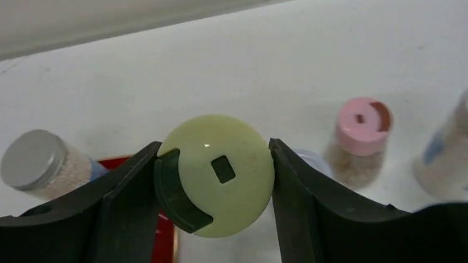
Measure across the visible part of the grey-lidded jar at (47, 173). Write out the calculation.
Physical size: about 5.4 cm
Endpoints: (34, 194), (67, 144)
Apparent size = sqrt((67 - 34)^2 + (194 - 144)^2) = 60 px
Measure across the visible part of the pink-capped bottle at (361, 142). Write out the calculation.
Physical size: about 4.8 cm
Endpoints: (335, 134), (384, 150)
Apparent size = sqrt((384 - 335)^2 + (150 - 134)^2) = 52 px
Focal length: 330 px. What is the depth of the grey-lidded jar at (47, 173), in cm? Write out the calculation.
Distance from the camera = focal length * physical size / apparent size = 330 * 5.4 / 60 = 29.7 cm
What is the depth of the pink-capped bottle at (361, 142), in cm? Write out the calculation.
Distance from the camera = focal length * physical size / apparent size = 330 * 4.8 / 52 = 30.5 cm
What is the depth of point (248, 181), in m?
0.12
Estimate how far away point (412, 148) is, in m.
0.38
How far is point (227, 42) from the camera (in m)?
0.53
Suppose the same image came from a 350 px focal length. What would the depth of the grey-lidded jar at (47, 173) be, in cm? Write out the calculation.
Distance from the camera = focal length * physical size / apparent size = 350 * 5.4 / 60 = 31.5 cm
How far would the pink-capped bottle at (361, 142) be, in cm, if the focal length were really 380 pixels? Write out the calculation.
Distance from the camera = focal length * physical size / apparent size = 380 * 4.8 / 52 = 35.1 cm
